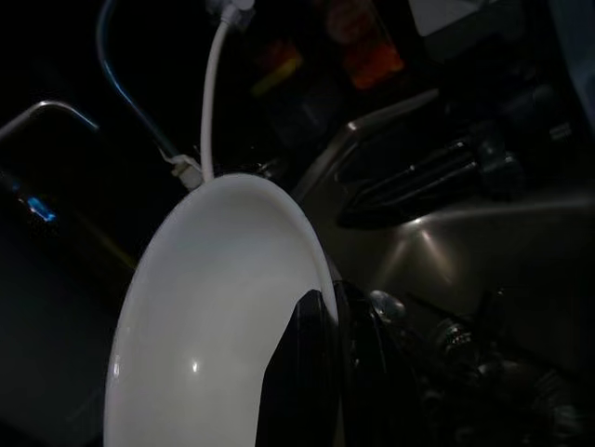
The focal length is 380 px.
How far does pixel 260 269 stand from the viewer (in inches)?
6.12

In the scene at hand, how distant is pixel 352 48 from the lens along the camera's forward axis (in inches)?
23.01

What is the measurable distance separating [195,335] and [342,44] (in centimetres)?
53.7

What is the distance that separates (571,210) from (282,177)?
372 millimetres

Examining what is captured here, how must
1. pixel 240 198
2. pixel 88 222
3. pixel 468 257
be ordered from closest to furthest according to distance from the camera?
pixel 240 198 < pixel 88 222 < pixel 468 257

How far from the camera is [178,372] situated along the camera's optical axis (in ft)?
0.557

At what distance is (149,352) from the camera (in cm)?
17.1

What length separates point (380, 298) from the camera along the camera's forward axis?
515 millimetres

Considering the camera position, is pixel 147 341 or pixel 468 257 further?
pixel 468 257

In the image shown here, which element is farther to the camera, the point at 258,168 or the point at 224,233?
the point at 258,168

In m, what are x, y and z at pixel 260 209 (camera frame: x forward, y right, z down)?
(0.139, -0.015, -0.005)

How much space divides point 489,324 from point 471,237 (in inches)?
5.47

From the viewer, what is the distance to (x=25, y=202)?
340 mm

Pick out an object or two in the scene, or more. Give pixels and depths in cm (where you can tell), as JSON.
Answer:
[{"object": "white plate", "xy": [218, 306], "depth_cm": 17.0}, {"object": "white hose", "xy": [209, 88]}]

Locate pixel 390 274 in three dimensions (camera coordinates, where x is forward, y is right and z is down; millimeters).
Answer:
(549, 129, 75)

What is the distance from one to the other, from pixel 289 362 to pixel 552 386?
1.260ft

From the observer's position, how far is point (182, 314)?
17.5 cm

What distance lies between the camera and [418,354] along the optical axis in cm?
44.7
